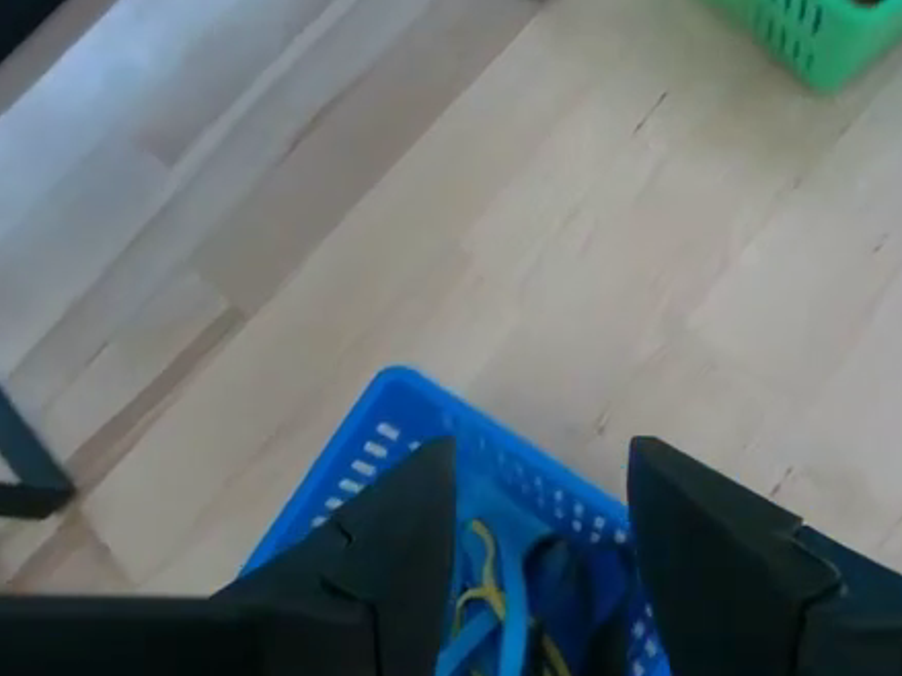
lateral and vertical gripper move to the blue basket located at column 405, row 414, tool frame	Left: 0.03 meters; down: 0.04 meters.
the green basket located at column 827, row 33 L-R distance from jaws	Right: 0.11 meters.
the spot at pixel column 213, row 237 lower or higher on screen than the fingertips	Higher.
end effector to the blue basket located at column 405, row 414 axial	0.10 meters.
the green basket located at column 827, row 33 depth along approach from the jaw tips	0.15 meters.
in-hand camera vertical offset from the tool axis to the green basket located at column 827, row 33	Up: 0.08 meters.
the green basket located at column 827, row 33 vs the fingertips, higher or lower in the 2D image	Higher.
